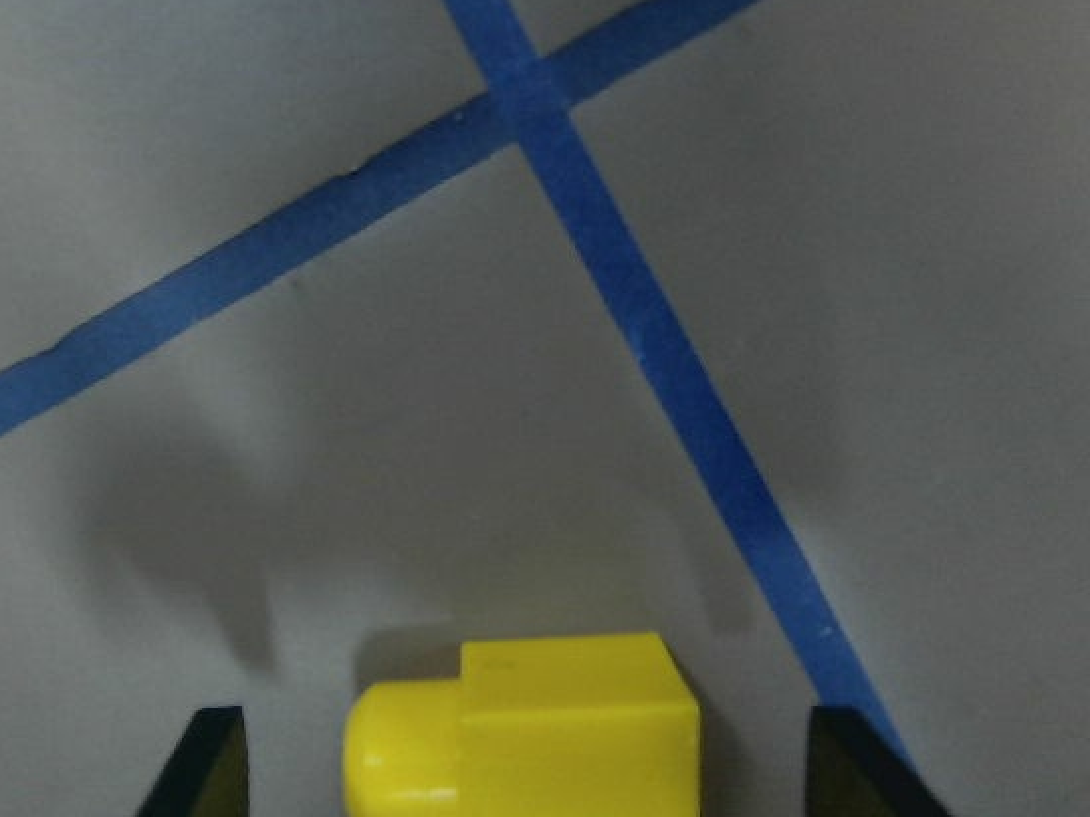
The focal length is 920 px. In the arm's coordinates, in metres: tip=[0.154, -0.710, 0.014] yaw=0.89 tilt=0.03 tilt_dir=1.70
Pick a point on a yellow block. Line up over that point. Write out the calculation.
Yellow block: at (555, 756)
Going straight down, the gripper lands at: (532, 722)
Error right in the picture ≈ 0.002 m
Error up in the picture ≈ 0.000 m
Picture right, in the arm's axes = (cos(yaw), sin(yaw)) = (cos(0.89), sin(0.89)) = (0.629, 0.777)
Picture up, in the arm's axes = (-sin(yaw), cos(yaw)) = (-0.777, 0.629)
Move = error right · picture right + error up · picture up = 0.002 · (0.629, 0.777) + 0.000 · (-0.777, 0.629) = (0.001, 0.002) m
New position = tip + move = (0.154, -0.710) + (0.001, 0.002) = (0.155, -0.708) m
Length of the move = √(0.001² + 0.002²) = 0.002 m
Lined up before moving (within 0.02 m)? 0.002 < 0.02, so yes
